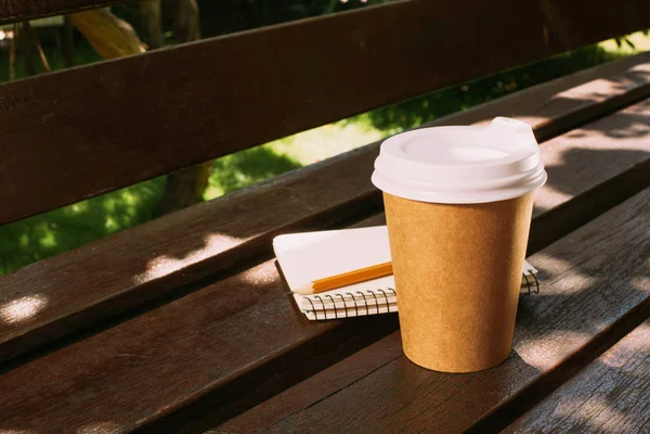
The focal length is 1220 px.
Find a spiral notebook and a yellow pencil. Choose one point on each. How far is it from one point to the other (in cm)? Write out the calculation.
Spiral notebook: pixel (347, 258), depth ≈ 72.9 cm
Yellow pencil: pixel (347, 279), depth ≈ 70.4 cm
Gap across the image ≈ 1.1 cm
Depth gap = 72.9 − 70.4 = 2.5 cm
Straight-line distance = √(gap across the image² + depth gap²) = √(1.1² + 2.5²) = 2.7 cm
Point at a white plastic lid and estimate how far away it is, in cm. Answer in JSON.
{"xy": [462, 163], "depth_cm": 60.1}
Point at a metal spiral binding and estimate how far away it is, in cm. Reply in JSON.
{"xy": [386, 301], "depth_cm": 69.8}
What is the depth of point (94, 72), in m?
0.85
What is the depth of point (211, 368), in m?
0.67
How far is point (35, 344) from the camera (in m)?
0.71
